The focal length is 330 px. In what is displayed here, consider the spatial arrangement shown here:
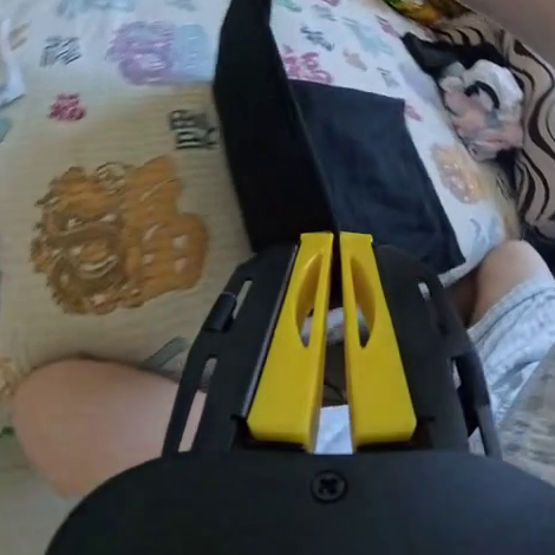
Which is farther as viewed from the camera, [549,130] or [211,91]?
[549,130]

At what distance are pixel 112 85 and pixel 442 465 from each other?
0.527m

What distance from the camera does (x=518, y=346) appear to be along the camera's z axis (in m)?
0.403

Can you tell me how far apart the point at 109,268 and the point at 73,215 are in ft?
0.241

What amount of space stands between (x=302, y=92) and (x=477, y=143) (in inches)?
22.27

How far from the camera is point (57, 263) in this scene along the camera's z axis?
0.311 metres

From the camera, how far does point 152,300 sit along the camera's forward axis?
35.0 centimetres

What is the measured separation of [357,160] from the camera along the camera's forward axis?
1.698ft

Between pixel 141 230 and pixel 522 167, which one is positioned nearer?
pixel 141 230

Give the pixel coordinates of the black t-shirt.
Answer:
(298, 144)

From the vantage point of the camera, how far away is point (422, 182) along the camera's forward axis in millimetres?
566

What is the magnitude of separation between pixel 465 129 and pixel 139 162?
826 mm

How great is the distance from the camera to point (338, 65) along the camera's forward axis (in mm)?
614

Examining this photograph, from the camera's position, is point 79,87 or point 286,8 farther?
point 286,8

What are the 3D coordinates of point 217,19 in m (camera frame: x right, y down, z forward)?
(-0.139, -0.489, 0.518)

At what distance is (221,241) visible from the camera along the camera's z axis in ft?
1.313

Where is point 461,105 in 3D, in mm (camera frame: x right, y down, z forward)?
(512, -481, 752)

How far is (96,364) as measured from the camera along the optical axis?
315mm

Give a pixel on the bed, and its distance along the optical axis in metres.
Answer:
[121, 38], 0.417 metres
